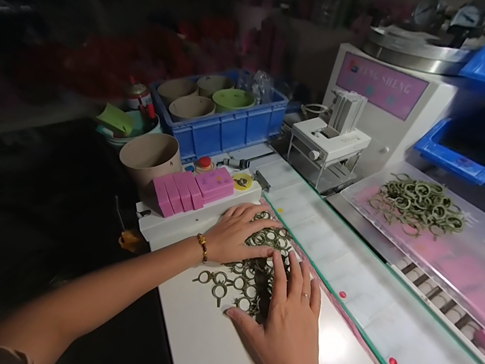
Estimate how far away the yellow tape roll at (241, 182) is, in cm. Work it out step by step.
Endpoints: (233, 179), (253, 179)
Real span ≈ 4.5 cm
Span in pixels = 253 - 233 = 20 px
Focal length ≈ 210 px
Distance = focal length * real span / span in pixels = 210 * 4.5 / 20 = 47.2 cm
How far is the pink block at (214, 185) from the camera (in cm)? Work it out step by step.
Endpoints: (200, 191), (233, 179)
Real span ≈ 7.2 cm
Span in pixels = sqrt((233 - 200)^2 + (191 - 179)^2) = 35 px
Distance = focal length * real span / span in pixels = 210 * 7.2 / 35 = 43.2 cm
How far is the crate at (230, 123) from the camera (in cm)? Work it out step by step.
Endpoints: (161, 124), (288, 102)
Real span ≈ 39.4 cm
Span in pixels = sqrt((288 - 161)^2 + (124 - 102)^2) = 129 px
Distance = focal length * real span / span in pixels = 210 * 39.4 / 129 = 64.1 cm
